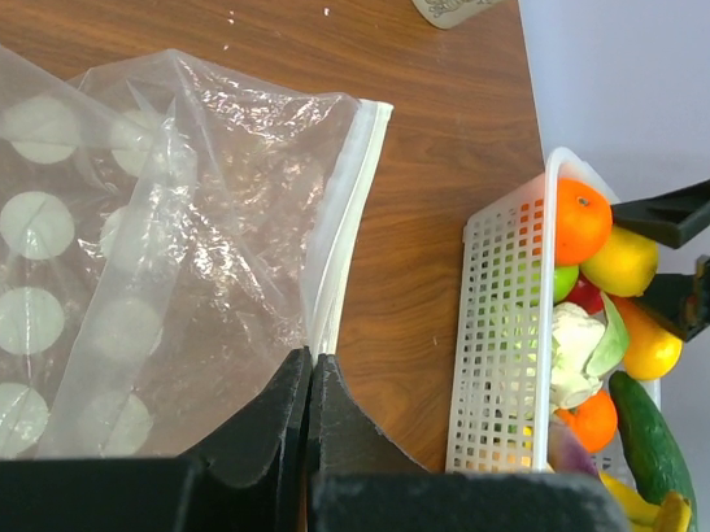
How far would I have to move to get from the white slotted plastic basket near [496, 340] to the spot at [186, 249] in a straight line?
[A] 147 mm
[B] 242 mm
B
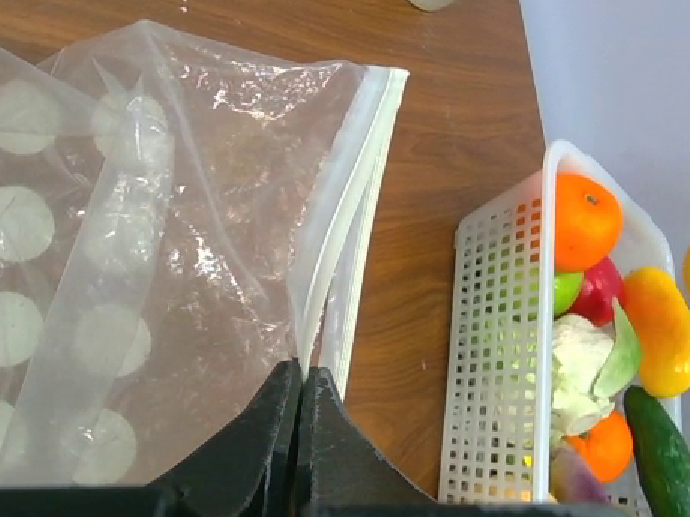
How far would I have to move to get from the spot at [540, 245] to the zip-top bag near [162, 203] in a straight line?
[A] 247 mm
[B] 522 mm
A
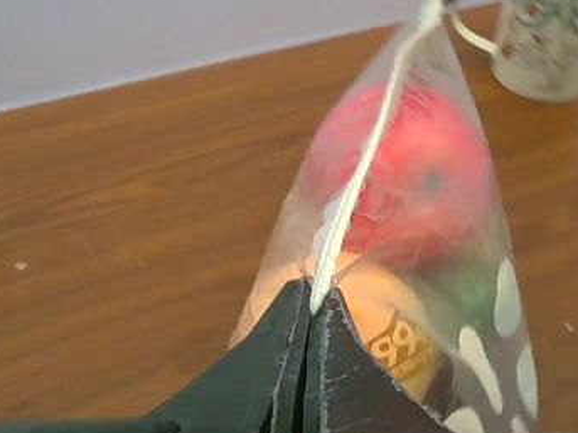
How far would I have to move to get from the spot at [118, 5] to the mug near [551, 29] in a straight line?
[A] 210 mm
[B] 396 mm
B
